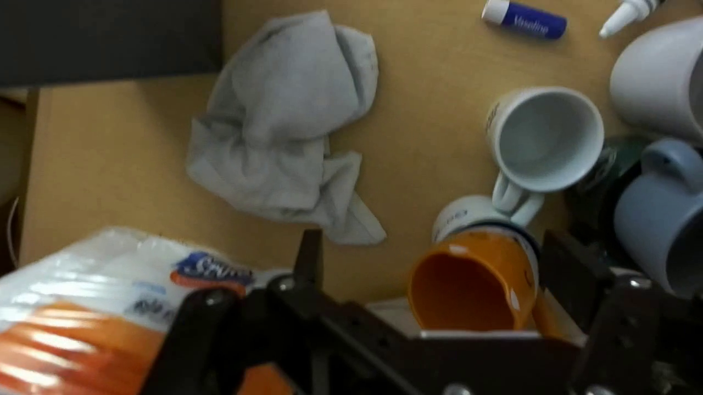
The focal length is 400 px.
Between pixel (x=438, y=38) and pixel (x=184, y=210), how much farther out is the latter? Use cm.
8.6

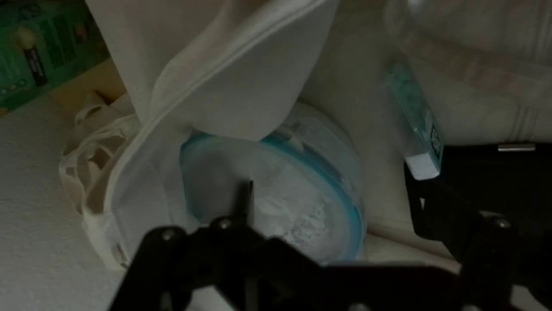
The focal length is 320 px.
Between the round pale tub located at (x=297, y=207) and pixel (x=140, y=111), how much farther out is the latter? Use cm.
5.1

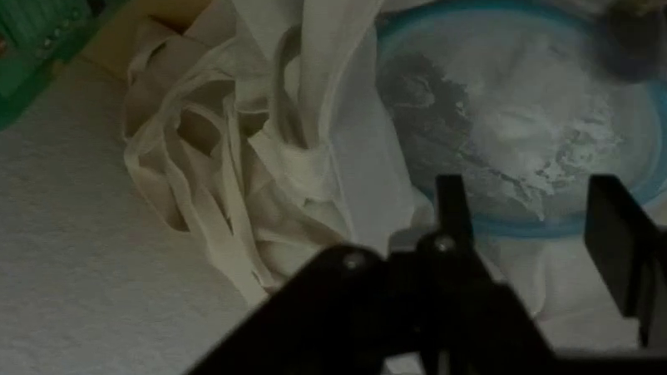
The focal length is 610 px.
Between the green container located at (x=16, y=4) and pixel (x=82, y=107), how much farther out is the latter? Use cm.
22.4

